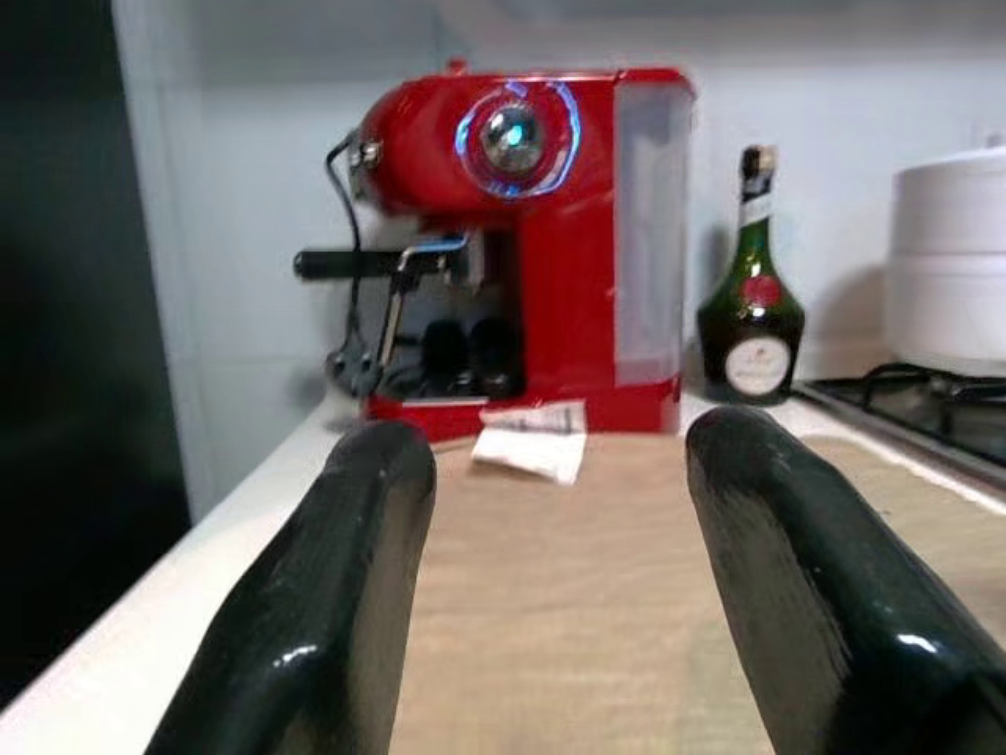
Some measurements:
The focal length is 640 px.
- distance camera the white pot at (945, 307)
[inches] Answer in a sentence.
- The z-distance from the camera to the white pot at (945, 307) is 19.4 in.
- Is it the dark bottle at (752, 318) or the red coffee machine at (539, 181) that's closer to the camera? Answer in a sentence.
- Looking at the dark bottle at (752, 318) and the red coffee machine at (539, 181), the camera sits closer to the red coffee machine.
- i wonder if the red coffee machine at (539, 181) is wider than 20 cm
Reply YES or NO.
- YES.
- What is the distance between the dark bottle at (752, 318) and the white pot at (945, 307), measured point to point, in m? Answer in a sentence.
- distance from the dark bottle at (752, 318) to the white pot at (945, 307) is roughly 0.144 m
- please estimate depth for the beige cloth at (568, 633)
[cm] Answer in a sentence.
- The camera sees the beige cloth at (568, 633) at a depth of 25.0 cm.
